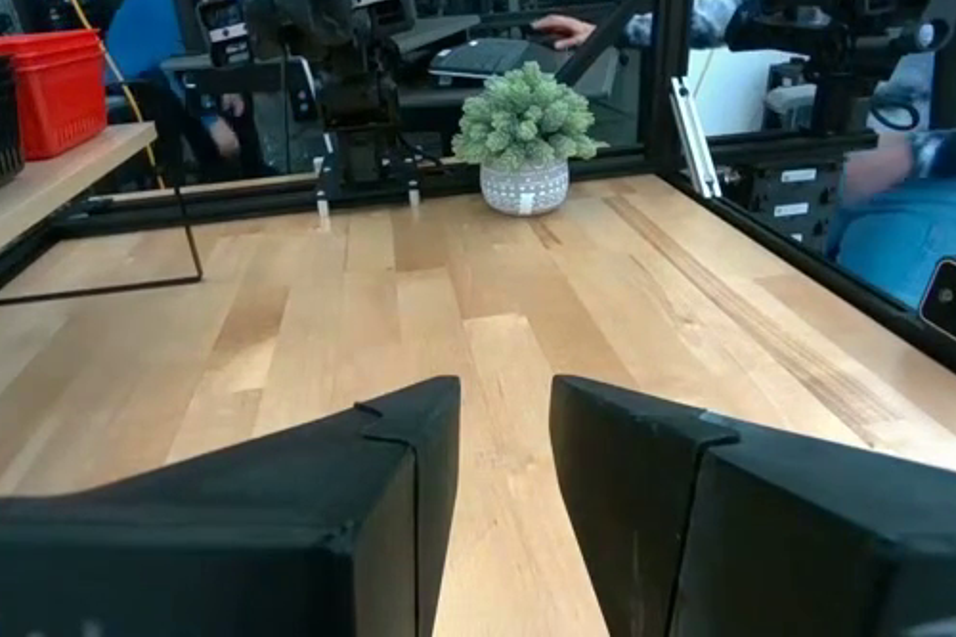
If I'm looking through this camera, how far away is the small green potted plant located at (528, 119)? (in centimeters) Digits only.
58.1

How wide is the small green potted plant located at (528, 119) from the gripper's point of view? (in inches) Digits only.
4.9

